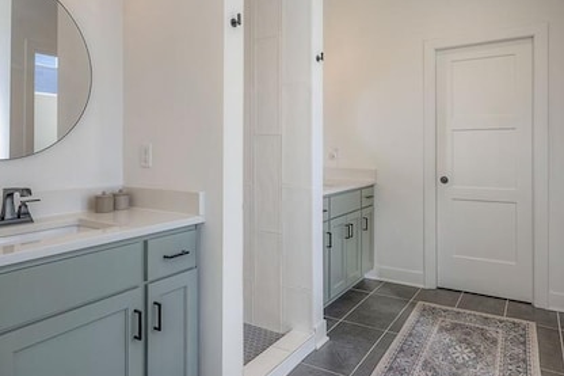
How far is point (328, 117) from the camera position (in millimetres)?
3846

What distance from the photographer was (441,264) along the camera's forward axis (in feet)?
11.4

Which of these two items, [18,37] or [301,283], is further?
[301,283]

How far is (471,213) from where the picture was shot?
332cm

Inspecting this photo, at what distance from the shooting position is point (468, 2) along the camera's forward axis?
10.3 ft

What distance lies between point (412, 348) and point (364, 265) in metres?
1.10

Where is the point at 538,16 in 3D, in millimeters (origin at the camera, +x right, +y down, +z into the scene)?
(1919, -1281, 2917)

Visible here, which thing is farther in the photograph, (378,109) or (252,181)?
(378,109)

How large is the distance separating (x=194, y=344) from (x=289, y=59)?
1699 mm

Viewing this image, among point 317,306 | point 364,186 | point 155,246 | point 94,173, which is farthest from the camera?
point 364,186

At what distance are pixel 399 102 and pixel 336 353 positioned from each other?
84.5 inches

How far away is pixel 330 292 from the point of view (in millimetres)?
2970

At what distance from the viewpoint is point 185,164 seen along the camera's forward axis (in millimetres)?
1842

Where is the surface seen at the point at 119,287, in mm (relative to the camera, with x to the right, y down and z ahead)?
(-594, 359, 1493)

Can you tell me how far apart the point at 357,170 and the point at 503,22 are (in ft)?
5.47

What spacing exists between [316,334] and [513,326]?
4.51 ft

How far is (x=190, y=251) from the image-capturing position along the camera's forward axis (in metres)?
1.76

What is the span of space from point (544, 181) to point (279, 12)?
2293 millimetres

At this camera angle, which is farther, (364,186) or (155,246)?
(364,186)

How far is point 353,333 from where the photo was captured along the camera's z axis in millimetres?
2684

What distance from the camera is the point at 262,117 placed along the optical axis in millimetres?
2589

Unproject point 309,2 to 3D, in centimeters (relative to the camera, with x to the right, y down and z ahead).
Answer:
(17, -113, 237)

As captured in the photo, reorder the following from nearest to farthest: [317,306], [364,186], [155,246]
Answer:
[155,246]
[317,306]
[364,186]
